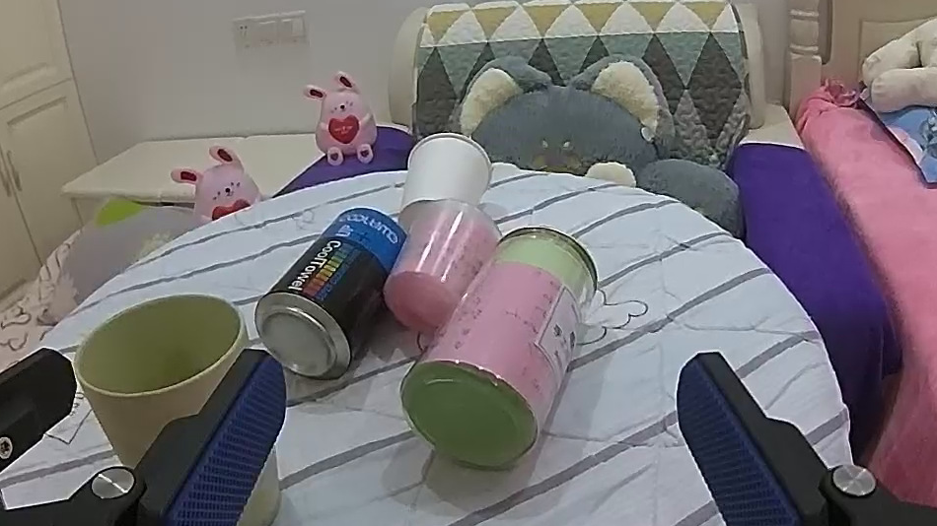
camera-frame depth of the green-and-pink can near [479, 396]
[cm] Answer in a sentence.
The z-distance from the camera to the green-and-pink can near [479, 396] is 24.4cm.
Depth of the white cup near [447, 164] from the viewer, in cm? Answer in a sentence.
The distance between the lens and the white cup near [447, 164] is 47.2cm.
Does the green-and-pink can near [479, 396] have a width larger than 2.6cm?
Yes.
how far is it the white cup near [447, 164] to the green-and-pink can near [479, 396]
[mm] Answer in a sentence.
The straight-line distance between the white cup near [447, 164] and the green-and-pink can near [479, 396] is 254mm.
